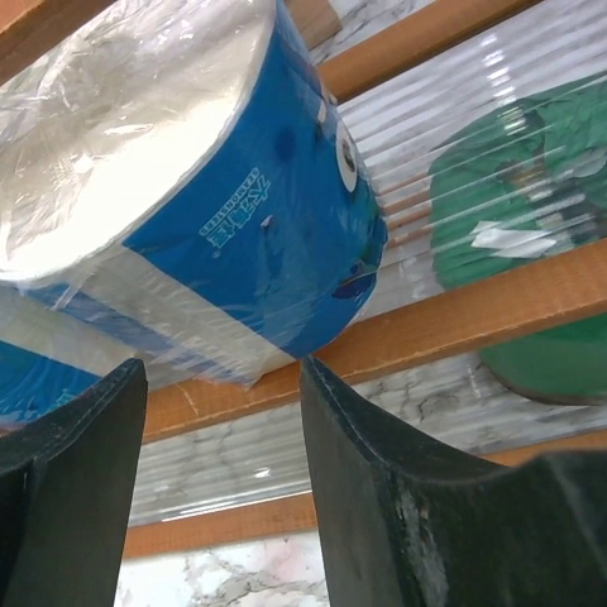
Q: If a line-scan sensor read this frame column by column starting from the left edge, which would it capture first, the blue-wrapped cylindrical paper towel roll at pixel (163, 182) or the green-wrapped paper towel roll at pixel (539, 180)?
A. the green-wrapped paper towel roll B. the blue-wrapped cylindrical paper towel roll
A: B. the blue-wrapped cylindrical paper towel roll
Q: A pointer held at the green-wrapped paper towel roll at pixel (539, 180) should indicate the blue-wrapped cylindrical paper towel roll at pixel (163, 182). Which way in the image does it aim horizontally, left or right?
A. right B. left
A: B. left
Q: If the arm drove the camera straight at either of the blue-wrapped cylindrical paper towel roll at pixel (163, 182) or the green-wrapped paper towel roll at pixel (539, 180) at the same speed, which would leave more time to stop before impact?
A. the blue-wrapped cylindrical paper towel roll B. the green-wrapped paper towel roll
A: B. the green-wrapped paper towel roll
Q: Suppose a depth-based mist overlay is applied to the picture. Which of the green-wrapped paper towel roll at pixel (539, 180) or the blue-wrapped cylindrical paper towel roll at pixel (163, 182) would be hidden more by the mist?
A. the blue-wrapped cylindrical paper towel roll B. the green-wrapped paper towel roll
A: B. the green-wrapped paper towel roll
